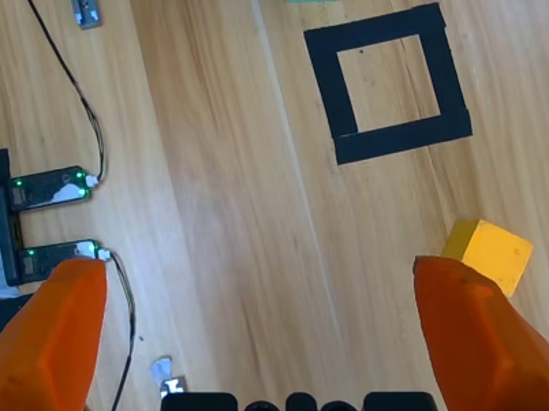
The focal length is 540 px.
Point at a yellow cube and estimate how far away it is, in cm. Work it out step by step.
Position in the image: (493, 251)
Edges: (451, 235), (523, 271)
Size in pixels = √((523 - 451)² + (271 - 235)²) = 80 px
True size ≈ 5.1 cm
Distance = focal length × true size / size in pixels = 540 × 5.1 / 80 = 34.4 cm
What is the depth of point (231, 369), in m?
0.378
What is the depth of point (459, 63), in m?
0.392
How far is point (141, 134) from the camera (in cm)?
38.4
